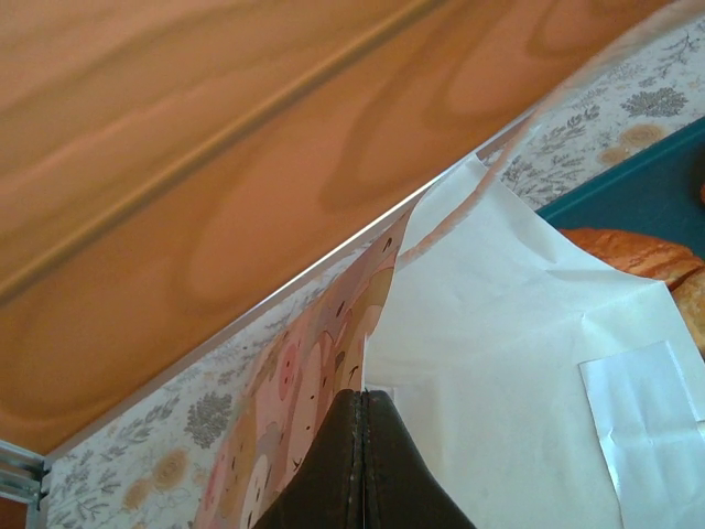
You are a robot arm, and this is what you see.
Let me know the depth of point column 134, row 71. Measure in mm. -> 379 mm.
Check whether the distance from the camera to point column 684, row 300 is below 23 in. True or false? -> True.
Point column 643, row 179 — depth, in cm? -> 42.1 cm.
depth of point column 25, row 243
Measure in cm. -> 40.8 cm.
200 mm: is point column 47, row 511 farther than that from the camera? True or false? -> True.
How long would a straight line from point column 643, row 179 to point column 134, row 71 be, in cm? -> 49.1 cm.
